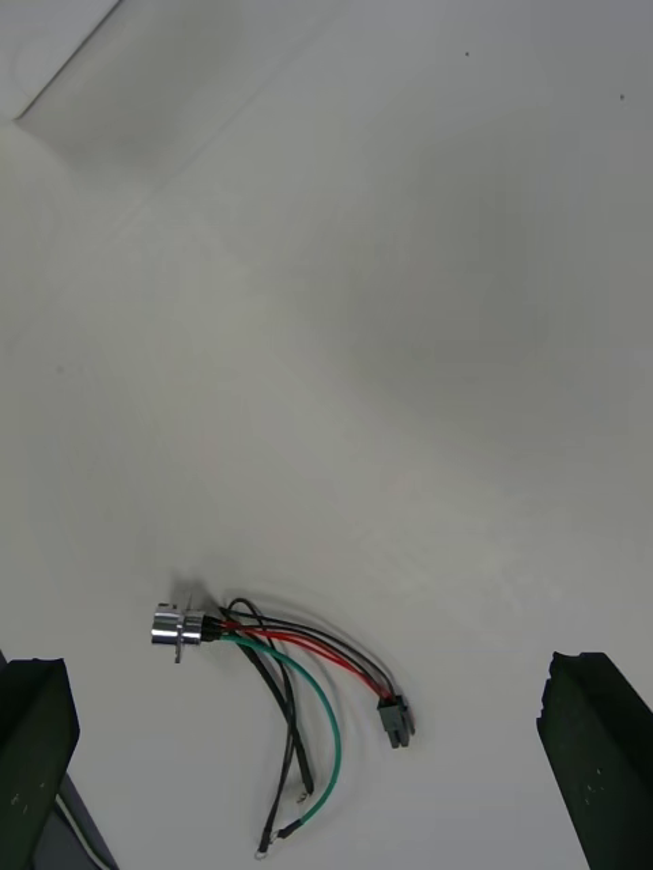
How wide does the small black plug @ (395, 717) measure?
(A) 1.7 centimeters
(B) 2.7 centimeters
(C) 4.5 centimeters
(A)
